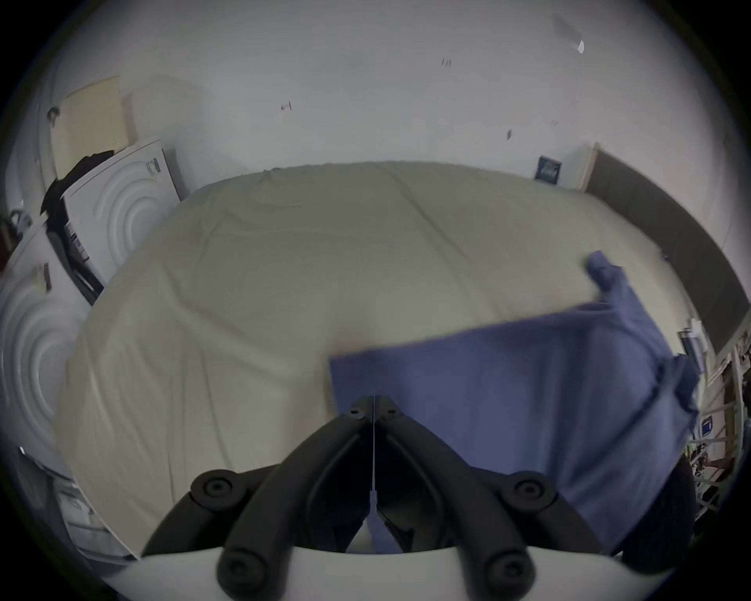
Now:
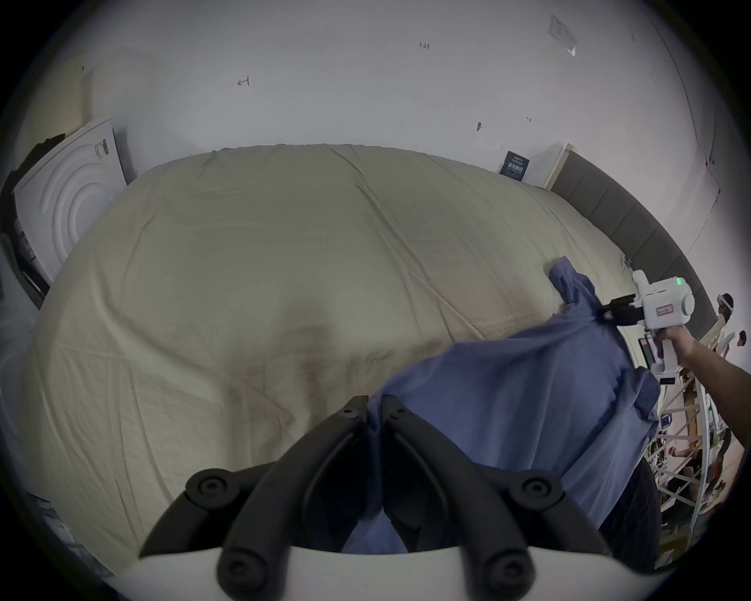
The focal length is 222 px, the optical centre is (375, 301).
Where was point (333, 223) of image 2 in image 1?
[390, 230]
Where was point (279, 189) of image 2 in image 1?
[335, 203]
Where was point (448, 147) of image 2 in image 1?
[482, 157]
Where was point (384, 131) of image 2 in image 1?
[421, 146]
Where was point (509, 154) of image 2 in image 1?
[541, 159]
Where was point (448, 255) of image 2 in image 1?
[494, 254]
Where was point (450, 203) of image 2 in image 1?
[492, 209]
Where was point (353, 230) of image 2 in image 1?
[409, 235]
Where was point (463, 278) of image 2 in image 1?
[510, 273]
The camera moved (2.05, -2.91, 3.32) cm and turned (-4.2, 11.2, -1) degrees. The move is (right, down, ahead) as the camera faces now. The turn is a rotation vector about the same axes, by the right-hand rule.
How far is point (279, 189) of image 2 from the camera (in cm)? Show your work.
Same point in image 1: (335, 203)
Lens distortion: too large to triangulate
Depth ≈ 36.8 cm
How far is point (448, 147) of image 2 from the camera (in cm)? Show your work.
Same point in image 1: (482, 157)
Lens distortion: too large to triangulate
Depth ≈ 80.8 cm
